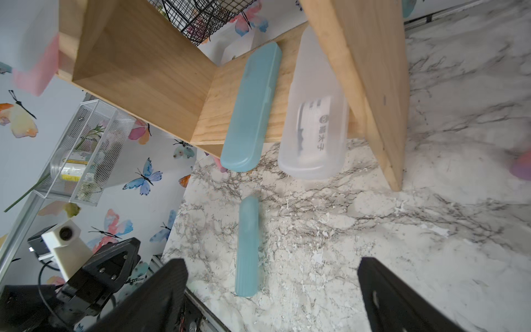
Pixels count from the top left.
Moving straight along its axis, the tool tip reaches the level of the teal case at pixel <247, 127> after 21.5 cm.
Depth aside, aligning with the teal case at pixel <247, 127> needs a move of 3.1 cm left and 0.9 cm up.
